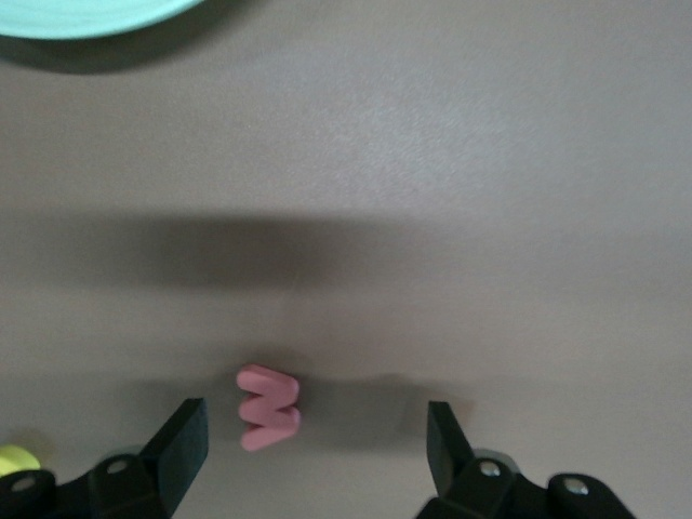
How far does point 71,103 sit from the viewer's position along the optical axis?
0.531ft

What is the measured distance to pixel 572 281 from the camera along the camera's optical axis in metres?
0.179

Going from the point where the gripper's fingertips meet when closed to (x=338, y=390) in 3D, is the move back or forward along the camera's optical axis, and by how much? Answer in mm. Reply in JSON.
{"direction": "forward", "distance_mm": 19}

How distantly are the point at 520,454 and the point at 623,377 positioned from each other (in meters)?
0.058

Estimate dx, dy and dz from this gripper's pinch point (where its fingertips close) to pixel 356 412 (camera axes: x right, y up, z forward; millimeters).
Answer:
(14, -7, 20)

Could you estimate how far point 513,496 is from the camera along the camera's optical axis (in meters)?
0.101

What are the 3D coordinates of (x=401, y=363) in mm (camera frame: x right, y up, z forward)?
(23, -45, 182)

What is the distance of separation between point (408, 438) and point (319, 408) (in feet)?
0.139

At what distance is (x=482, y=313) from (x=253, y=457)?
12.0 cm

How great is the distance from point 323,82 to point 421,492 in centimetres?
18.4

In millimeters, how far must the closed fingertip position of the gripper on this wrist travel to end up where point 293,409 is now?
21

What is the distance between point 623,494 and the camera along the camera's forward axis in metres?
0.195

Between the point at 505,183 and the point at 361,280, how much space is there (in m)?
0.071

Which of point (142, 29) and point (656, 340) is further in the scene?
point (656, 340)

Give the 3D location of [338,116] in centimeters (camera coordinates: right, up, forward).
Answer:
(-0.4, 5.7, 16.6)

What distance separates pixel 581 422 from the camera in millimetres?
188

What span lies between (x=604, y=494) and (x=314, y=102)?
0.154 metres

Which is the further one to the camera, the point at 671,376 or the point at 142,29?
the point at 671,376

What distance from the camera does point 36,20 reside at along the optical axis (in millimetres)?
146

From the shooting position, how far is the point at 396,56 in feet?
0.534

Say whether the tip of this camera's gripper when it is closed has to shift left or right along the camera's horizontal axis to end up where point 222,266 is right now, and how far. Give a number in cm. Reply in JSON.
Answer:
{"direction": "left", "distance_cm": 4.2}

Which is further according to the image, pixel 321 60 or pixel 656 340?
pixel 656 340

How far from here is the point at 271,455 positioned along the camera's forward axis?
18.6cm

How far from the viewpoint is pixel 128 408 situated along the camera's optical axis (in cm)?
18.1

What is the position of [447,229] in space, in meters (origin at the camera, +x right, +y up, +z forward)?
(0.041, 0.013, 0.174)
